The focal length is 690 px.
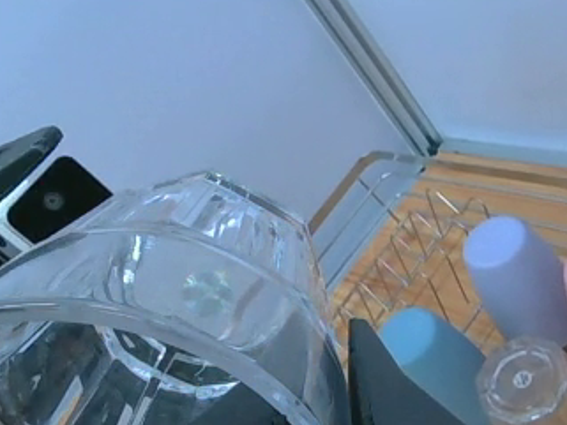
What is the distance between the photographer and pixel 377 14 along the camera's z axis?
0.787 m

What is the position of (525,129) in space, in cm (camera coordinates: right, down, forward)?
(27.6, -9.5, 76.7)

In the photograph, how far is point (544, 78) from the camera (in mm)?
673

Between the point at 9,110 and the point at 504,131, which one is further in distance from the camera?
the point at 504,131

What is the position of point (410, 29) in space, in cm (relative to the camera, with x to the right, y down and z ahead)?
(14.3, -20.4, 76.5)

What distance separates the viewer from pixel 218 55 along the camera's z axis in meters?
0.769

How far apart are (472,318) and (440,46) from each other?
30.5 cm

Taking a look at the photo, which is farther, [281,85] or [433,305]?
[281,85]

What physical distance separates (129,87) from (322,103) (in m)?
0.238

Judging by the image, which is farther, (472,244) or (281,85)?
(281,85)

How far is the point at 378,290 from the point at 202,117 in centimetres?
27.5

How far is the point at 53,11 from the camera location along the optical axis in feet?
2.227

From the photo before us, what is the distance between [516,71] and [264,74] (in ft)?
0.923

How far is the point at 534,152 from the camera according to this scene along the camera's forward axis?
76.8 centimetres

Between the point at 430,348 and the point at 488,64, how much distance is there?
363mm

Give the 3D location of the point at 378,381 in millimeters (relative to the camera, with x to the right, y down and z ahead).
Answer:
(15, 27, 106)

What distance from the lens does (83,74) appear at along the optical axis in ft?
2.301

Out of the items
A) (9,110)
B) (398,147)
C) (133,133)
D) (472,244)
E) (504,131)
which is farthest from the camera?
(398,147)

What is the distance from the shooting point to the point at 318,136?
0.852m

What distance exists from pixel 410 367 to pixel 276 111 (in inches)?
16.25

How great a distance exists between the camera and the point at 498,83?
2.405 ft

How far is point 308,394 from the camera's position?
98mm

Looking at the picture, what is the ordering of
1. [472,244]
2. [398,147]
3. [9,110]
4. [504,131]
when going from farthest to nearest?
[398,147], [504,131], [9,110], [472,244]
